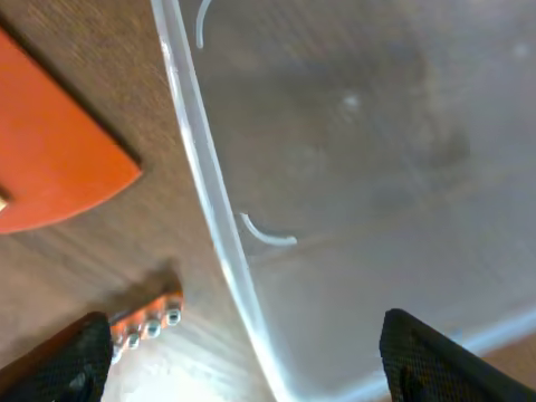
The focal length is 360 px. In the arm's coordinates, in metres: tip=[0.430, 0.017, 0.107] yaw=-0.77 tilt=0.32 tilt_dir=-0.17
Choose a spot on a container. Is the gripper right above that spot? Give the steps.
Container: pixel (393, 121)
Spot straight below the gripper: (193, 207)
Gap right in the picture ≈ 0.123 m
Gap up in the picture ≈ 0.045 m
Picture right, in the arm's axes = (cos(yaw), sin(yaw)) = (cos(-0.77), sin(-0.77)) = (0.718, -0.696)
Picture up, in the arm's axes = (-sin(yaw), cos(yaw)) = (0.696, 0.718)
Move = gap right * picture right + gap up * picture up = 0.123 * (0.718, -0.696) + 0.045 * (0.696, 0.718) = (0.120, -0.053) m
Target = tip + move = (0.430, 0.017) + (0.120, -0.053) = (0.550, -0.036) m
Length of the move = sqrt(0.120^2 + (-0.053)^2) = 0.131 m
Lined up (within 0.02 m)? 0.131 >= 0.02, so no
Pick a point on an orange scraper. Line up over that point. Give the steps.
Orange scraper: pixel (10, 158)
Spot straight below the gripper: (193, 207)
Gap right in the picture ≈ -0.084 m
Gap up in the picture ≈ 0.032 m
Picture right, in the arm's axes = (cos(yaw), sin(yaw)) = (cos(-0.77), sin(-0.77)) = (0.718, -0.696)
Picture up, in the arm's axes = (-sin(yaw), cos(yaw)) = (0.696, 0.718)
Move = gap right * picture right + gap up * picture up = -0.084 * (0.718, -0.696) + 0.032 * (0.696, 0.718) = (-0.038, 0.081) m
Target = tip + move = (0.430, 0.017) + (-0.038, 0.081) = (0.392, 0.098) m
Length of the move = sqrt((-0.038)^2 + 0.081^2) = 0.089 m
Lined up before the move (within 0.02 m)? 0.089 >= 0.02, so no
